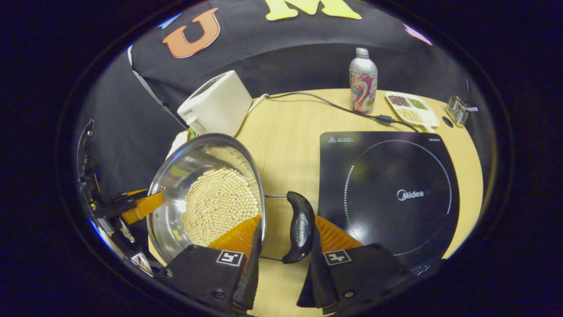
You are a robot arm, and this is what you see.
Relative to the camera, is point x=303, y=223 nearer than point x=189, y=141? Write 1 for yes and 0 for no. 1
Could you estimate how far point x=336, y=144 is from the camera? approx. 22.2cm
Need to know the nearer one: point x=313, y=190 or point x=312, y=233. point x=312, y=233
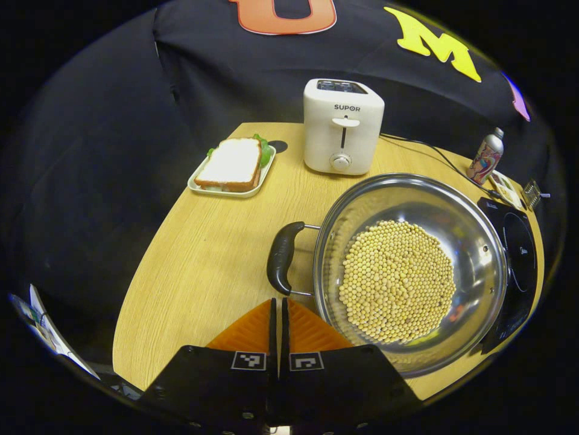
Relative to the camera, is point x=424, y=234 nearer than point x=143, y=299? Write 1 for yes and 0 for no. 0
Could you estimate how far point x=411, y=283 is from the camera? approx. 18.4cm
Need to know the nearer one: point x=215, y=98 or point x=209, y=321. point x=209, y=321
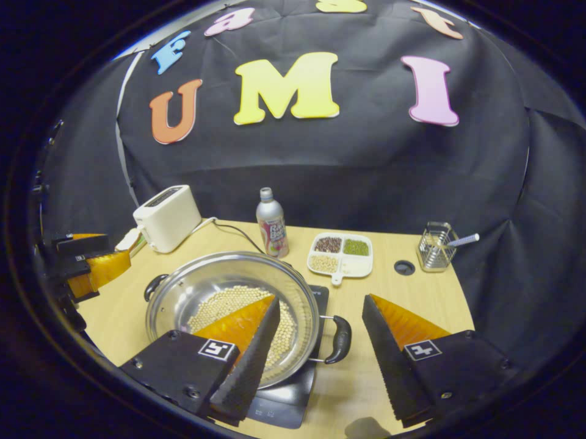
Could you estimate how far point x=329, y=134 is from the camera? approx. 52.2cm
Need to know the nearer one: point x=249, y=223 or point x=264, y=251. point x=264, y=251
